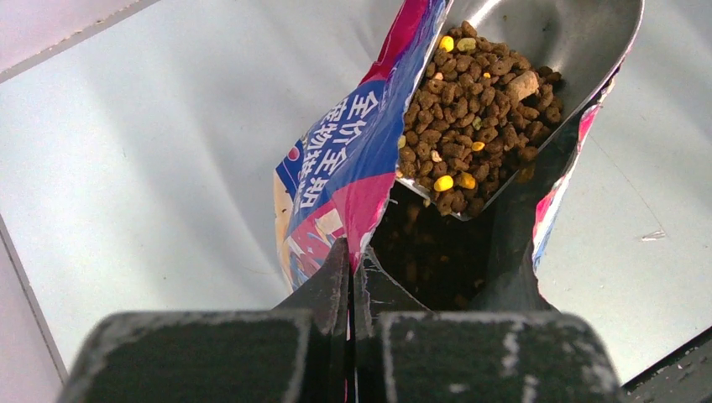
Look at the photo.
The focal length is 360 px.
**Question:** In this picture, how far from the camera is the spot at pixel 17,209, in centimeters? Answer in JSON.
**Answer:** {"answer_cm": 44.1}

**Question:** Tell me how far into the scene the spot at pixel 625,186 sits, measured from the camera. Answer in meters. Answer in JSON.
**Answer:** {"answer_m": 0.426}

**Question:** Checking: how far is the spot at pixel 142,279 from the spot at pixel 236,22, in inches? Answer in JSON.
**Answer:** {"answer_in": 13.7}

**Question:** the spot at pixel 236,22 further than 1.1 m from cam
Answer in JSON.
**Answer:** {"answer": false}

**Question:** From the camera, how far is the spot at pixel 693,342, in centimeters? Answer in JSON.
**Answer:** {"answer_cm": 39.4}

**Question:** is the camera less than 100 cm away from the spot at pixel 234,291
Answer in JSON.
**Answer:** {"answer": true}

